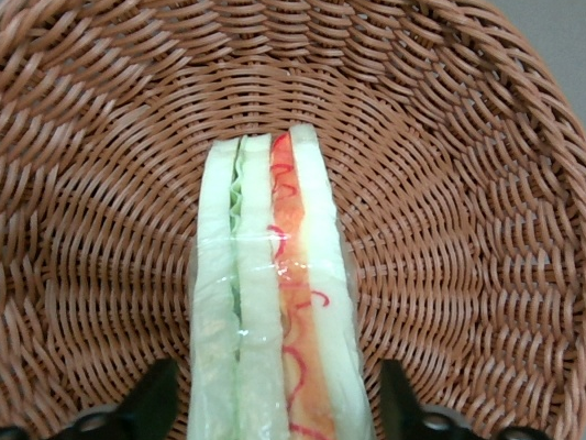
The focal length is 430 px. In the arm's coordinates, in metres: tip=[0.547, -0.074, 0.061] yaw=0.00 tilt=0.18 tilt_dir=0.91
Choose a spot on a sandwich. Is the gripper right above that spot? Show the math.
Sandwich: pixel (275, 332)
Going straight down, the gripper lands at: (281, 374)
Error right in the picture ≈ -0.003 m
Error up in the picture ≈ 0.024 m
Picture right, in the arm's axes = (cos(yaw), sin(yaw)) = (cos(0.00), sin(0.00)) = (1.000, 0.000)
Picture up, in the arm's axes = (-sin(yaw), cos(yaw)) = (0.000, 1.000)
Move = error right · picture right + error up · picture up = -0.003 · (1.000, 0.000) + 0.024 · (0.000, 1.000) = (-0.003, 0.024) m
New position = tip + move = (0.547, -0.074) + (-0.003, 0.024) = (0.544, -0.050) m
Length of the move = √((-0.003)² + 0.024²) = 0.024 m
Lined up (within 0.02 m)? 0.024 ≥ 0.02, so no
